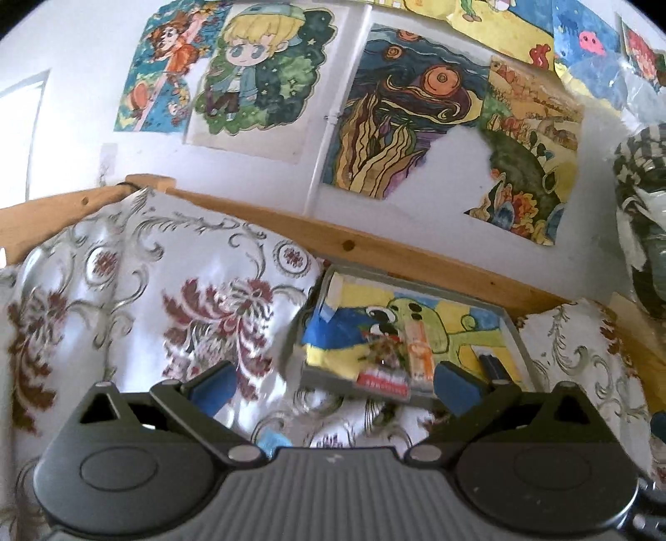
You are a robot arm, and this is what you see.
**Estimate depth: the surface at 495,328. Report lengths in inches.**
20.8 inches

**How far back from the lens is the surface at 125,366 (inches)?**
9.3 inches

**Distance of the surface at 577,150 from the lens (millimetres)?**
482 millimetres

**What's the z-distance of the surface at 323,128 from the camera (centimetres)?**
52.8 centimetres

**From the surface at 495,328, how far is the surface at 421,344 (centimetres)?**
22.1 centimetres

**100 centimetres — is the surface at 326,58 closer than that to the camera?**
yes

